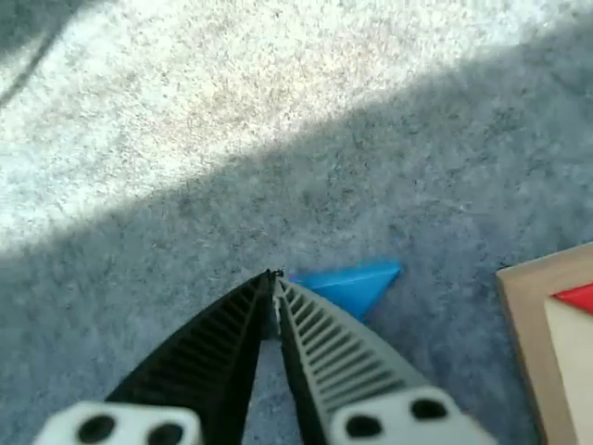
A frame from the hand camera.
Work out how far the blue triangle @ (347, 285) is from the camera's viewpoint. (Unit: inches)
5

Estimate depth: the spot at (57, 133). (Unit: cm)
14

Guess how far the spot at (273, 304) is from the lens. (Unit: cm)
12

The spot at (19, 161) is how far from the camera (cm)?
14

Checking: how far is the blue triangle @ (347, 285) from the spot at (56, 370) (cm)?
12

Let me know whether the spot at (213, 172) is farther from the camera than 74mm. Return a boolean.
true

